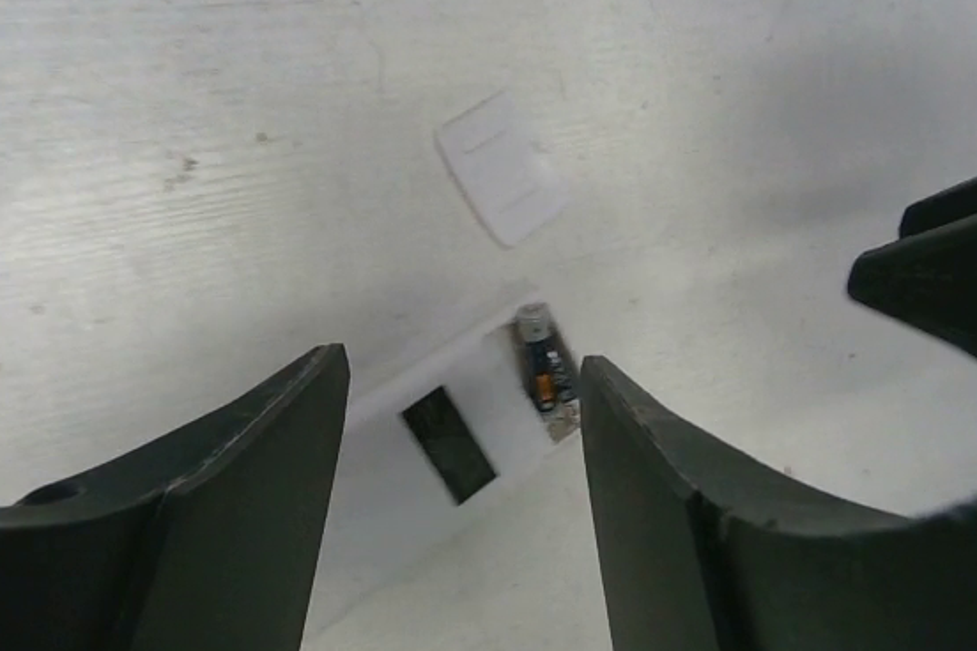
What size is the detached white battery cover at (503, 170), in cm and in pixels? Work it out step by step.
Physical span ~ 4.8 cm
Edge pixels: (467, 113), (538, 227)
Span in the image = sqrt((538 - 467)**2 + (227 - 113)**2) = 134 px
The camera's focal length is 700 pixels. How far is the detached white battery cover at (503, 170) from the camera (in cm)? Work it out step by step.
Depth = focal length * physical span / span in the image = 700 * 4.8 / 134 = 25.1 cm
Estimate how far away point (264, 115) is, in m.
0.220
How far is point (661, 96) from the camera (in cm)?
27.3
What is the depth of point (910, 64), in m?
0.321
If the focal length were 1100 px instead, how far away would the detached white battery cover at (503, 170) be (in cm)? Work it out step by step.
Depth = focal length * physical span / span in the image = 1100 * 4.8 / 134 = 39.4 cm
